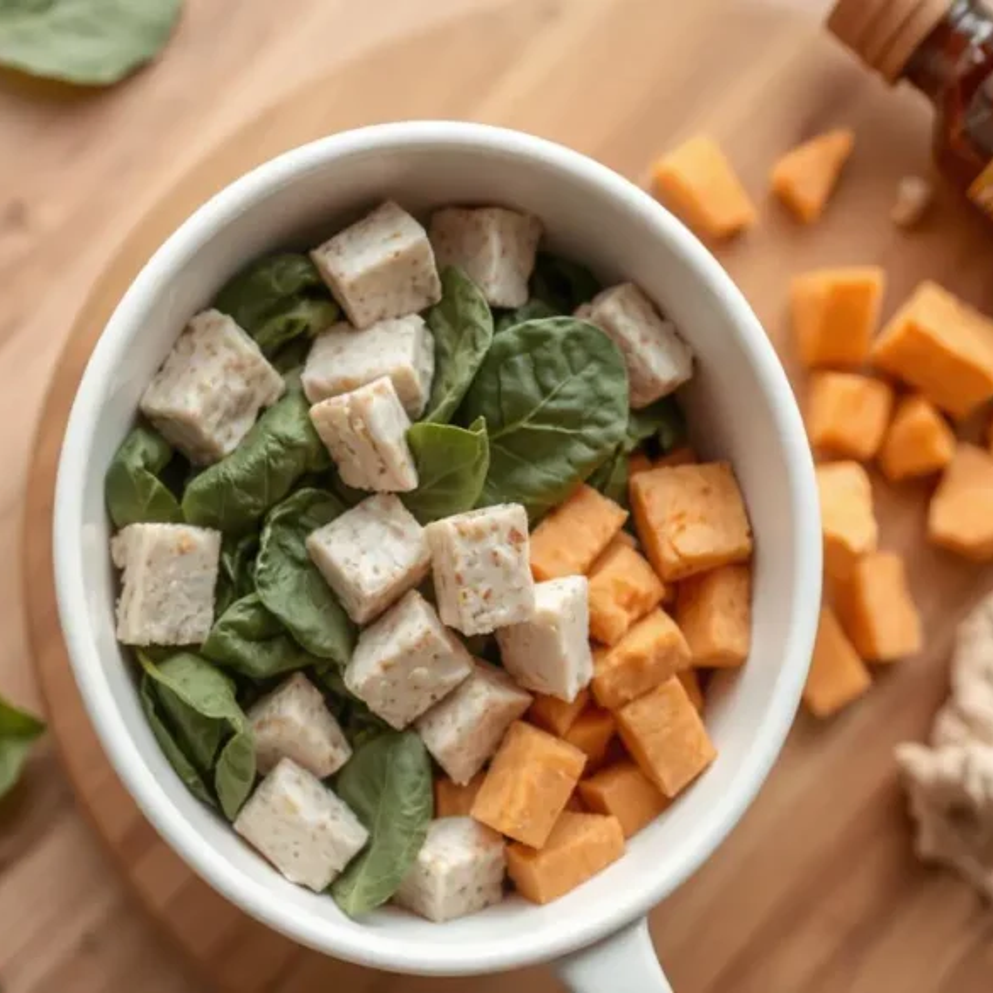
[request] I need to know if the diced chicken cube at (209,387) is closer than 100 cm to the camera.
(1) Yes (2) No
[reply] 1
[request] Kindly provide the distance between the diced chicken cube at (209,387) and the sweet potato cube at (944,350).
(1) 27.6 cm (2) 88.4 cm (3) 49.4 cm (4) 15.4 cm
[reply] 4
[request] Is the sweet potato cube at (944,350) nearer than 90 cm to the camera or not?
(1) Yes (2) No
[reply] 1
